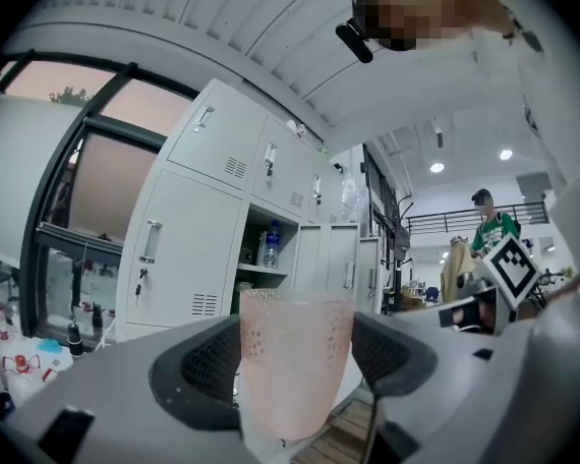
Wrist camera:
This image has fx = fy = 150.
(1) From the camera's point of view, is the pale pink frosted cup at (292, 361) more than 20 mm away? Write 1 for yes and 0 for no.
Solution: 1
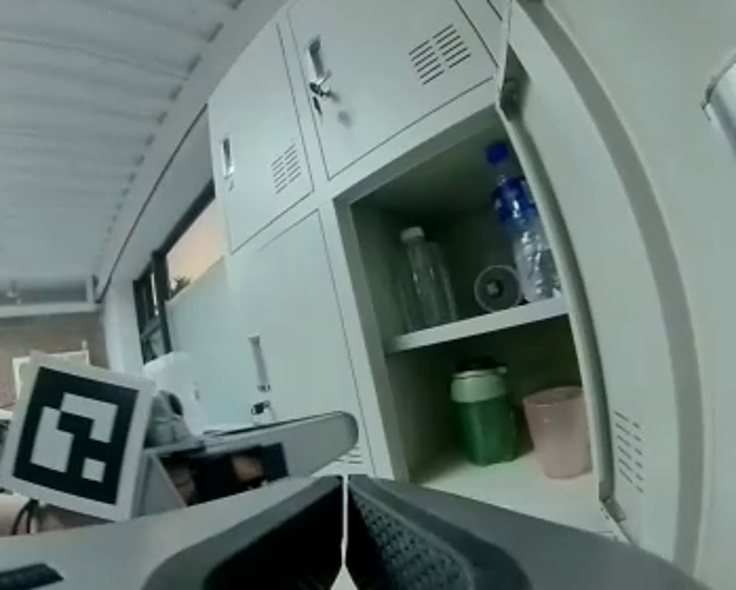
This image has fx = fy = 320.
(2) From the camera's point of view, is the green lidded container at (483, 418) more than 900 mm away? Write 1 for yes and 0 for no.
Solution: 0
